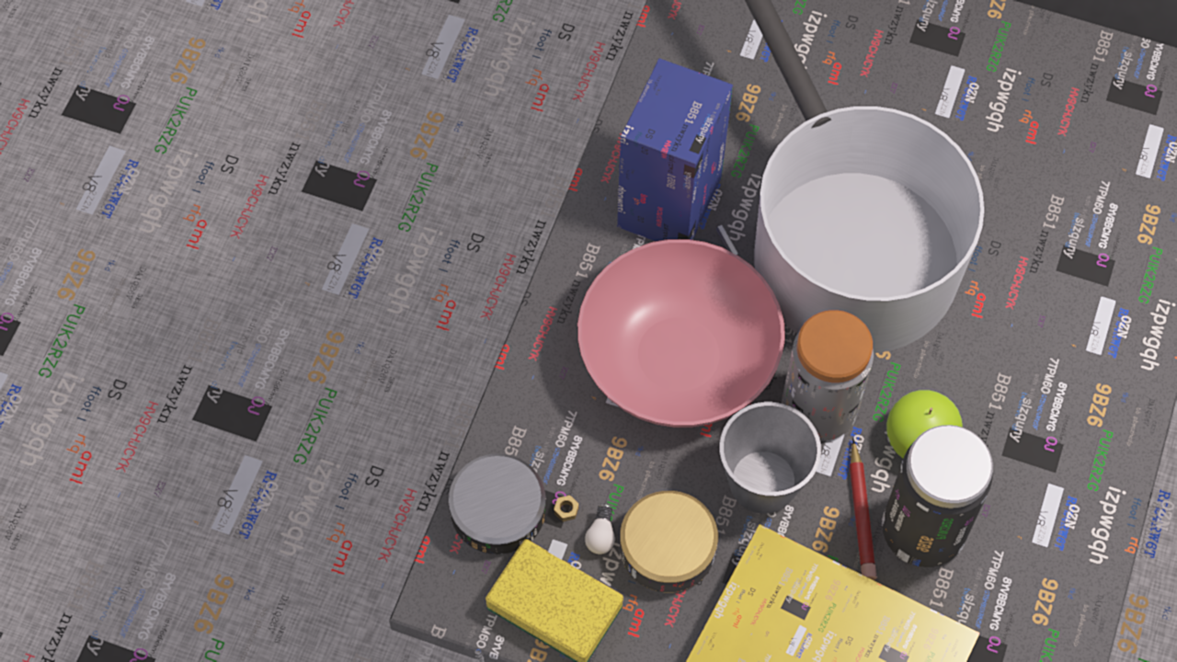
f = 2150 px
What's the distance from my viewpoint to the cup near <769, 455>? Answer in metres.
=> 1.93 m.
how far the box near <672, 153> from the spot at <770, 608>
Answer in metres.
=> 0.40 m.
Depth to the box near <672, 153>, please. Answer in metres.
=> 1.88 m.
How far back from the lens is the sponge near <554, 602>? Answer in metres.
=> 1.85 m.
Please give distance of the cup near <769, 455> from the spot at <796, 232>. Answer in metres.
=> 0.23 m.
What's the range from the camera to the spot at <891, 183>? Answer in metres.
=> 2.06 m.
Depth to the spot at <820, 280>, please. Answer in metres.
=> 2.01 m.
